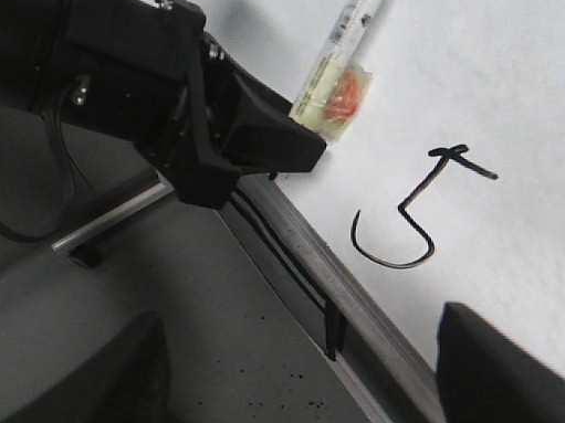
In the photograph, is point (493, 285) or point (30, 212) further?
point (30, 212)

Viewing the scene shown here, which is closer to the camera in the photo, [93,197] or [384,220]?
[384,220]

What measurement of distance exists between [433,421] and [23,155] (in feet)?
3.200

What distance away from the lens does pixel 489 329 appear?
97 millimetres

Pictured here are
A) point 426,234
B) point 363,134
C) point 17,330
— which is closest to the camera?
point 426,234

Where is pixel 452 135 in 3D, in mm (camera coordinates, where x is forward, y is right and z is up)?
(264, 84, 38)

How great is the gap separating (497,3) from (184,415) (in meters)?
1.072

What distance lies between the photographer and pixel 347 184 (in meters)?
0.307

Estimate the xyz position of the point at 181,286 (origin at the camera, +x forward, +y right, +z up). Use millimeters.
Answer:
(1268, -232, -174)

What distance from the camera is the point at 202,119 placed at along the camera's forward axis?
21.7 cm

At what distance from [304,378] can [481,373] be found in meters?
1.100

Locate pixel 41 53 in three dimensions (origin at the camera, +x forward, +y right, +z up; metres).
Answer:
(0.209, -0.091, 0.060)

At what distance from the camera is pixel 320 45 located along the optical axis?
31.4cm

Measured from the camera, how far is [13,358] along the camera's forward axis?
123.4cm

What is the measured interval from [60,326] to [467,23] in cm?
121.1

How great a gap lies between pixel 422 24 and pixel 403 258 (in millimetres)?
121

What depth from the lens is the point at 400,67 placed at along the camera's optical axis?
0.920 feet

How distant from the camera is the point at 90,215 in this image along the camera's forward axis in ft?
4.191

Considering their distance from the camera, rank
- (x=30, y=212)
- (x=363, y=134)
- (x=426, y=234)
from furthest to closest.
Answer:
(x=30, y=212) → (x=363, y=134) → (x=426, y=234)

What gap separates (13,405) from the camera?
1.186 meters

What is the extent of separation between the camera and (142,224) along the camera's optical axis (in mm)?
1349

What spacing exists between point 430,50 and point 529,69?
5.0 cm

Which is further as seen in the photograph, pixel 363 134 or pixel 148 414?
pixel 363 134
